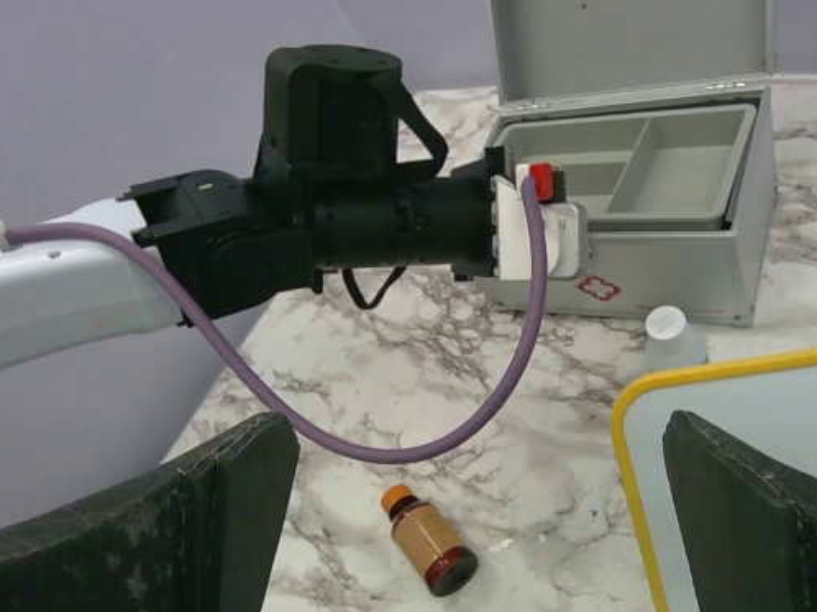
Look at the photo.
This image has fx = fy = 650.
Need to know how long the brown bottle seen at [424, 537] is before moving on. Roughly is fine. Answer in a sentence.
The object referred to as the brown bottle seen at [424, 537] is roughly 10 cm long.
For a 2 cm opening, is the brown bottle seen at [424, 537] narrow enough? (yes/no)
No
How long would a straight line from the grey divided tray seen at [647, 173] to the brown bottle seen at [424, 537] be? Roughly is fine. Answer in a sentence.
Between the grey divided tray seen at [647, 173] and the brown bottle seen at [424, 537], the distance is 36 cm.
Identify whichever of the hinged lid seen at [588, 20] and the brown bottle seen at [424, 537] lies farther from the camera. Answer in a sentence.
From the camera's viewpoint, the farther of the hinged lid seen at [588, 20] and the brown bottle seen at [424, 537] is the hinged lid.
